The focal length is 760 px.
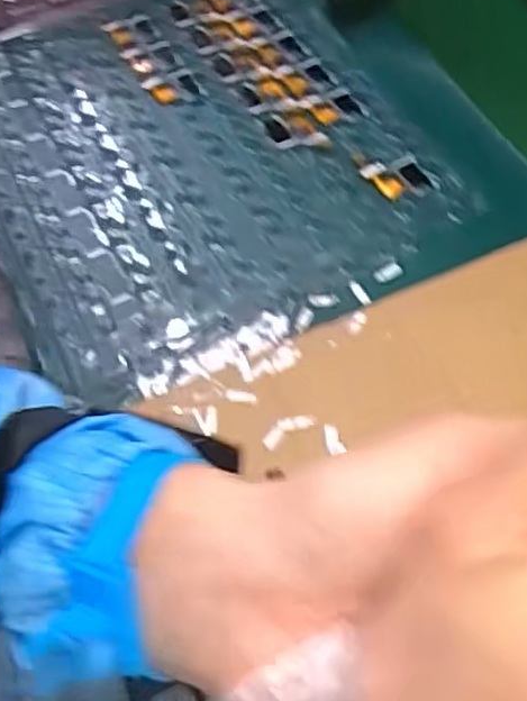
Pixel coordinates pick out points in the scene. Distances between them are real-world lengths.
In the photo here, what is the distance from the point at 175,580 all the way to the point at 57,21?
58.7 centimetres

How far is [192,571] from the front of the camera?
20.9 centimetres

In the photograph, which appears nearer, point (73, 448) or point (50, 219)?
point (73, 448)

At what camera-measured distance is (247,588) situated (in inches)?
7.87

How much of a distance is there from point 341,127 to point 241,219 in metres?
0.116

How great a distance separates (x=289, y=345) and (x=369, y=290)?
0.069 meters

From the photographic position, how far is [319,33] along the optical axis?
2.032 feet

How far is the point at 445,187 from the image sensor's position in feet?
1.671

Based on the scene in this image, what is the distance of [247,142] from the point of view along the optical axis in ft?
1.812

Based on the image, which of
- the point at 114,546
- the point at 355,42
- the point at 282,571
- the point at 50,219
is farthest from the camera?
the point at 355,42

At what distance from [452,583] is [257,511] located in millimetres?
55

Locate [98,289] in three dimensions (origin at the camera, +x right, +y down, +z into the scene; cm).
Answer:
(-10.6, -4.0, 49.2)

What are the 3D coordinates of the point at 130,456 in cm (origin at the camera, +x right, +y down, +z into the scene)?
(-4.1, 3.3, 24.5)

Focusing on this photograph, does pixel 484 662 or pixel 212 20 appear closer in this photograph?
pixel 484 662

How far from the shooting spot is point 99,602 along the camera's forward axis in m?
0.221

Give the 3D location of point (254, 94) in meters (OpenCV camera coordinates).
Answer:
(-0.007, -0.202, 0.587)

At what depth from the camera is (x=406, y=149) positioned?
532 millimetres

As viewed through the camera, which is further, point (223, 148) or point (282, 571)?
point (223, 148)

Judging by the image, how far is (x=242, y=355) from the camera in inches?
18.23

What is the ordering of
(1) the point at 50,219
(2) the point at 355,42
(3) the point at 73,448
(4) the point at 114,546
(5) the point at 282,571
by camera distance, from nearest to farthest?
(5) the point at 282,571 → (4) the point at 114,546 → (3) the point at 73,448 → (1) the point at 50,219 → (2) the point at 355,42

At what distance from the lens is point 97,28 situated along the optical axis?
64.1 centimetres

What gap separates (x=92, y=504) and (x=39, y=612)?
3.3cm

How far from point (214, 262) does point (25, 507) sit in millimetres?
284
